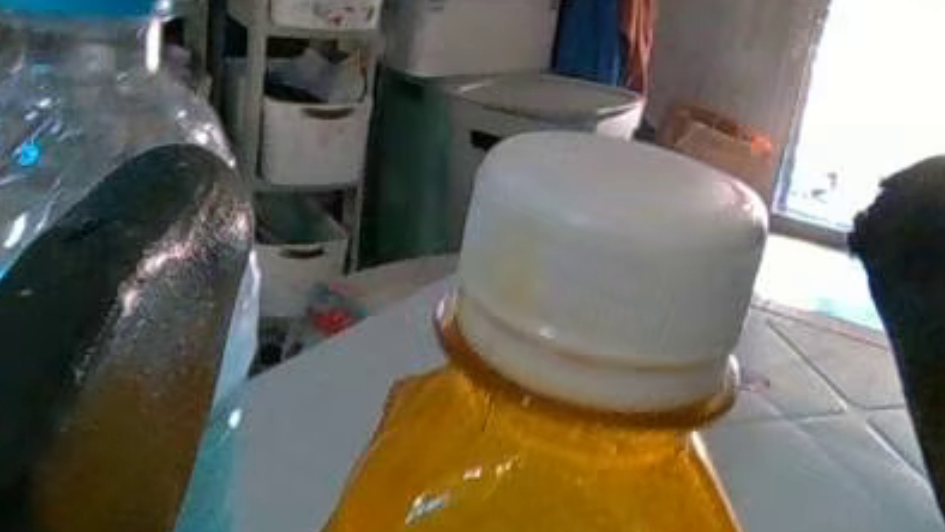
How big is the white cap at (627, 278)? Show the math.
Real size ~ 2.6 cm
Edges: (464, 242), (745, 304)
Size in the image = sqrt((745 - 464)**2 + (304 - 242)**2) = 288 px
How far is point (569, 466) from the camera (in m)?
0.085
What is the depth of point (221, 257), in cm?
8.9
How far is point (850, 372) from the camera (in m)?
0.549
